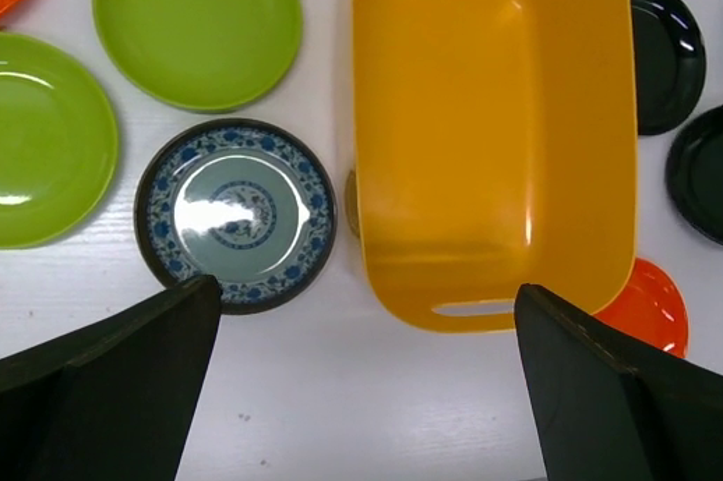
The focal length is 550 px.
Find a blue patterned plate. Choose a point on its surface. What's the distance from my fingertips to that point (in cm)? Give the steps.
Where the fingertips would meet: at (364, 290), depth ≈ 14.9 cm
Blue patterned plate: at (236, 197), depth ≈ 43.0 cm
Forward = object depth - fingertip depth = 43.0 - 14.9 = 28.1 cm
Right of the fingertips ≈ -11.1 cm
Down from the fingertips ≈ -4.2 cm
Total distance = √(forward² + right² + down²) = √(28.1² + (-11.1)² + (-4.2)²) = 30.5 cm
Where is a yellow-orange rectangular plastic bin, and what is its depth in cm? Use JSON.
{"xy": [496, 126], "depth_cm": 49.1}
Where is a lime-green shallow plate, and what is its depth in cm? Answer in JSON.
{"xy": [198, 11], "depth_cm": 42.0}
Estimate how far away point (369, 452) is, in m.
0.461
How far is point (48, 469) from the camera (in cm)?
7.7
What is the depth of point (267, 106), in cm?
43.9
